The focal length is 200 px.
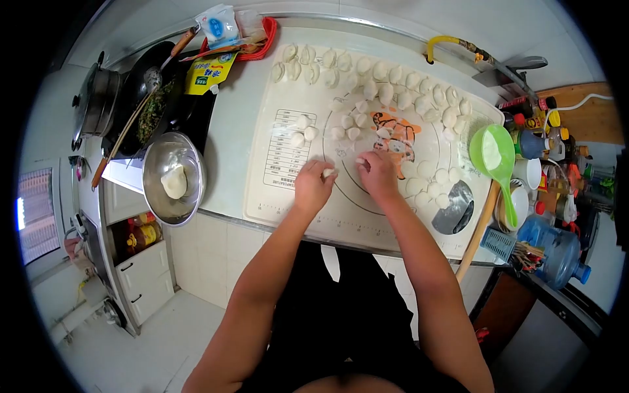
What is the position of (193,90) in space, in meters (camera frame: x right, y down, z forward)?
(-0.317, -0.265, 0.355)

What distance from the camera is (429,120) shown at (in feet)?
1.434

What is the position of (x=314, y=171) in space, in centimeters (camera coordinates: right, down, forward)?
(-2.0, -5.8, 40.2)

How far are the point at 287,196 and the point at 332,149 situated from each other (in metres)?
0.161

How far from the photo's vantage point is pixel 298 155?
47.8 centimetres

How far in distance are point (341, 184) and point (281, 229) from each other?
183 mm

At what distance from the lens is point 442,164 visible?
0.461 metres

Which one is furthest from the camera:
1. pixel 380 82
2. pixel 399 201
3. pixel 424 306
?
pixel 380 82

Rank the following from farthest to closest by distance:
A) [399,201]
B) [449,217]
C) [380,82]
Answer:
1. [449,217]
2. [380,82]
3. [399,201]

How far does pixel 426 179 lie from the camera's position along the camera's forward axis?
1.540 feet

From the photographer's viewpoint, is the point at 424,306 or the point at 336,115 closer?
the point at 424,306

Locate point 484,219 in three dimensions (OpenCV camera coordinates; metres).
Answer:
(0.484, 0.059, 0.461)

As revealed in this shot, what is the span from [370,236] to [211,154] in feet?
1.605

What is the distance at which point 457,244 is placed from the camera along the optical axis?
50.7 centimetres

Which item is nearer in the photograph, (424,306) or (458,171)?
(424,306)

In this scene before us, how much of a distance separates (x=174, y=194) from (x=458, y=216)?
82.2 cm

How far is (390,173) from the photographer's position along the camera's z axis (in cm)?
38.9

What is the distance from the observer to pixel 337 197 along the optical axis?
0.491m

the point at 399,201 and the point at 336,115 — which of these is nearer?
the point at 399,201

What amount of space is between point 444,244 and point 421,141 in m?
0.303

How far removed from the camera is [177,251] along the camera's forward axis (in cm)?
145.0

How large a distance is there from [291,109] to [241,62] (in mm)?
226

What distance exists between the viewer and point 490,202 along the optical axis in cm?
45.0
